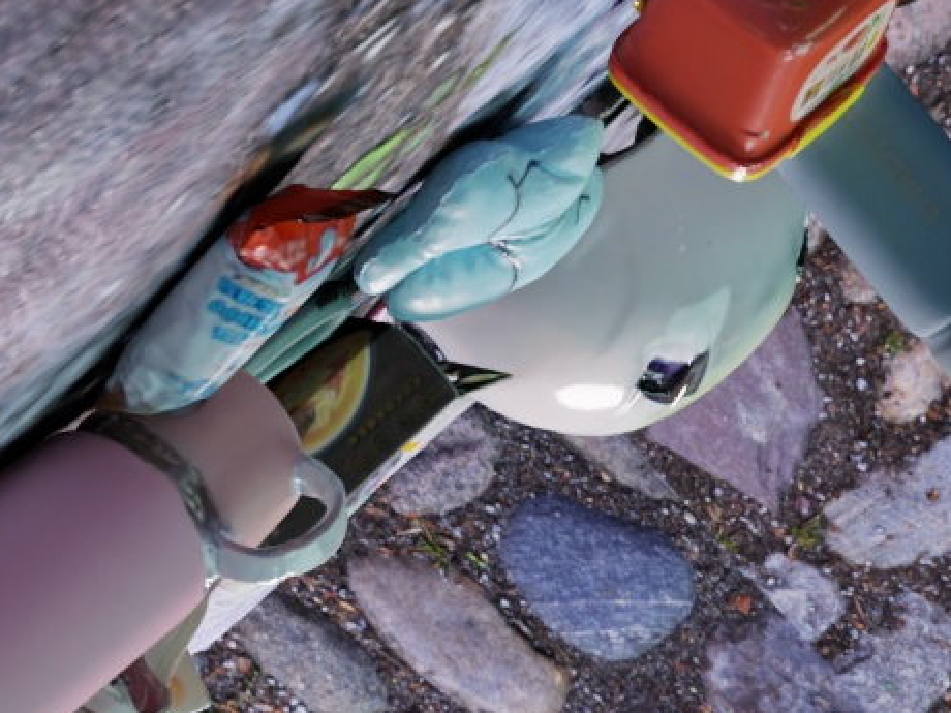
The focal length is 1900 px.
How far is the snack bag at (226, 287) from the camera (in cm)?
49.0
